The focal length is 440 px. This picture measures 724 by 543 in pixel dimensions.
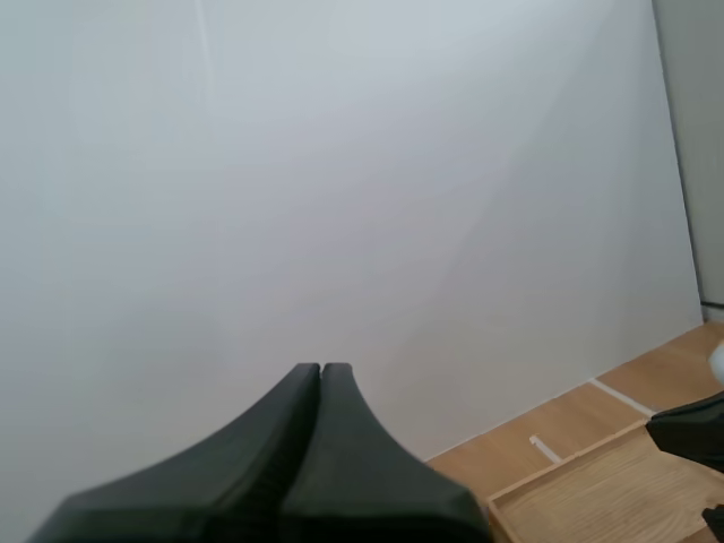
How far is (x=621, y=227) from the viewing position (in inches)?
29.10

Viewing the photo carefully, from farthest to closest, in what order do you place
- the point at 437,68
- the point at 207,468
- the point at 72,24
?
the point at 437,68 → the point at 72,24 → the point at 207,468

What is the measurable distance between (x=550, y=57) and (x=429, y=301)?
411 mm

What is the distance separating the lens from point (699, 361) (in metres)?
0.727

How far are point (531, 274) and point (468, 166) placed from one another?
205 millimetres

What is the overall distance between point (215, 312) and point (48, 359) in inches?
8.45

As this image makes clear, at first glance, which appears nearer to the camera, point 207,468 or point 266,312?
point 207,468

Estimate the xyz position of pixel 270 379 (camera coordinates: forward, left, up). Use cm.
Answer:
(64.0, 14.0, -16.6)

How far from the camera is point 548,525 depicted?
1.757ft

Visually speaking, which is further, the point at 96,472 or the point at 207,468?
the point at 96,472

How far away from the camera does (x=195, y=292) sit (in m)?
0.593

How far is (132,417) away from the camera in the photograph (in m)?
0.604

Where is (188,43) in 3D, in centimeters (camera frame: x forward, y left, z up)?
(54.2, 22.2, 27.5)

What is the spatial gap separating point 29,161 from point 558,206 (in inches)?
28.81

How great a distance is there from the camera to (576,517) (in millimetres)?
532

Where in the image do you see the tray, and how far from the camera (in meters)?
(600,498), 0.546 meters

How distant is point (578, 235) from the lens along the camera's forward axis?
2.368 ft

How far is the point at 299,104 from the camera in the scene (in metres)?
0.584
